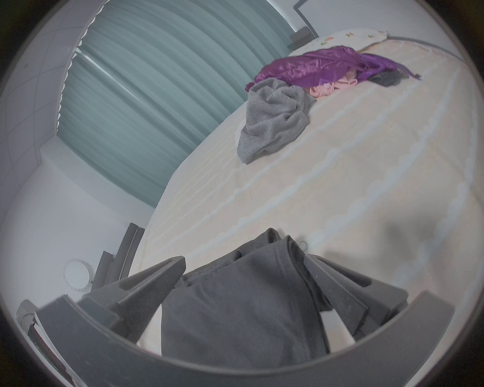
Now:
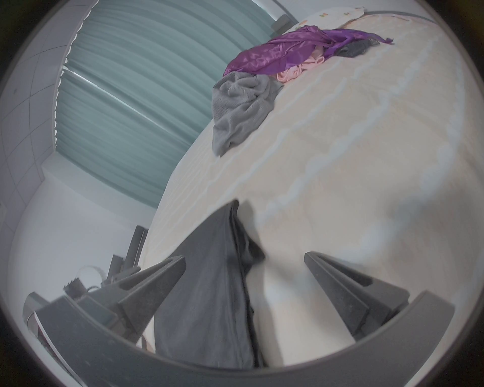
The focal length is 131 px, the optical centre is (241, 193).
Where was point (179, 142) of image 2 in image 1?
[185, 143]
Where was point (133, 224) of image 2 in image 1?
[127, 222]
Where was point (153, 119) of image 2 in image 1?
[160, 116]
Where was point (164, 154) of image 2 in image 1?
[167, 152]
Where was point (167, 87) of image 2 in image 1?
[179, 84]
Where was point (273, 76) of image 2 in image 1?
[307, 89]
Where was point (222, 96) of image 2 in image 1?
[261, 101]
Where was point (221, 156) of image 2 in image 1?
[248, 163]
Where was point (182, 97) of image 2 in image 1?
[192, 97]
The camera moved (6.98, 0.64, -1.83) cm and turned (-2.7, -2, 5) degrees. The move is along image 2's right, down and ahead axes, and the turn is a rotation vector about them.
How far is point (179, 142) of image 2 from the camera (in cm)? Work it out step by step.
In image 1: (185, 143)
Lens distortion: too large to triangulate
Depth ≈ 148.1 cm
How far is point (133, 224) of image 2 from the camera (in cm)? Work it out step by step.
In image 1: (127, 222)
Lens distortion: too large to triangulate
Depth ≈ 192.5 cm
